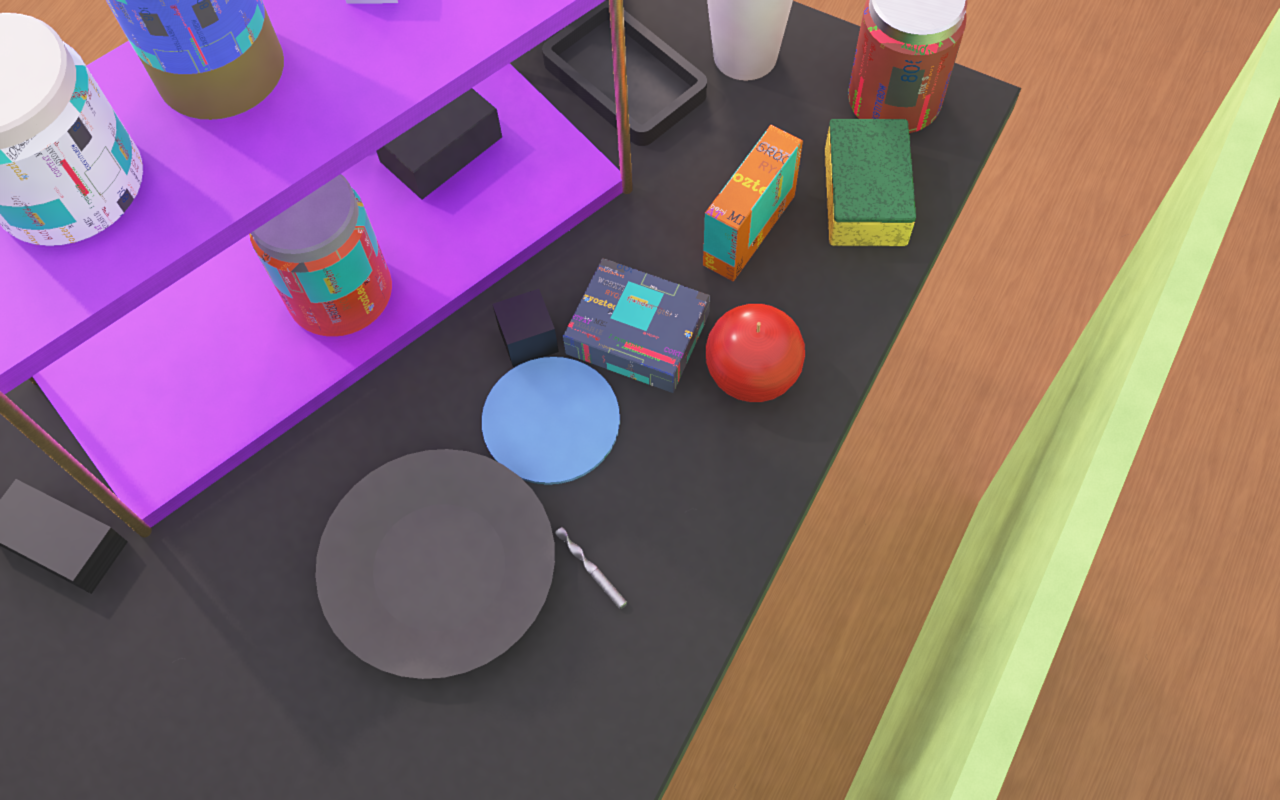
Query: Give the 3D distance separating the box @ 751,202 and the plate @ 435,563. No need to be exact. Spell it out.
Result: Thirty-three centimetres
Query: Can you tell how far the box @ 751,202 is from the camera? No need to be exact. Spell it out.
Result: Eighty-eight centimetres
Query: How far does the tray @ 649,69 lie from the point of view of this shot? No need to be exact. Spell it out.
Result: One hundred two centimetres
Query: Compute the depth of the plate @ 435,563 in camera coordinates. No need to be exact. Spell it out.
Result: Eighty-five centimetres
